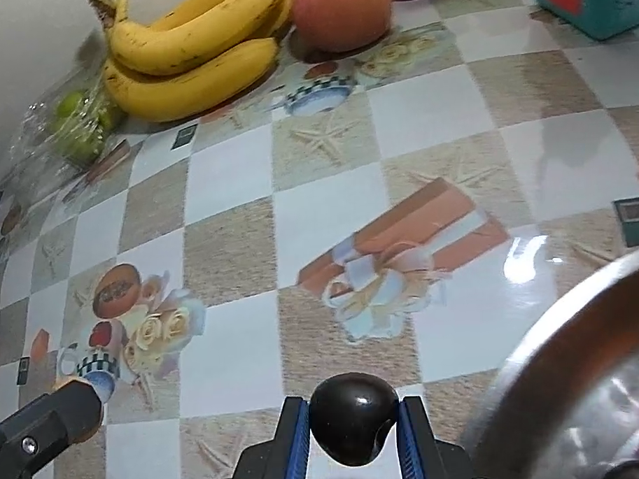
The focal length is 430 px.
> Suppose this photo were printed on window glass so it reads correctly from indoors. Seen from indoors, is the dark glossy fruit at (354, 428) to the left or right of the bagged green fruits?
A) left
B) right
B
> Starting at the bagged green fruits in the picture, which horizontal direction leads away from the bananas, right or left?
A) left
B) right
A
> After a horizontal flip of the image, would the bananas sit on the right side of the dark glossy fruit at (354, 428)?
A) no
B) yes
B
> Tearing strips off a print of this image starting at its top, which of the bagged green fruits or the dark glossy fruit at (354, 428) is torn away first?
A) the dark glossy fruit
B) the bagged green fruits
B
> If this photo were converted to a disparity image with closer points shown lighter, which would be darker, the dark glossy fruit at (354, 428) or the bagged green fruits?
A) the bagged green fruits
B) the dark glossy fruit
A
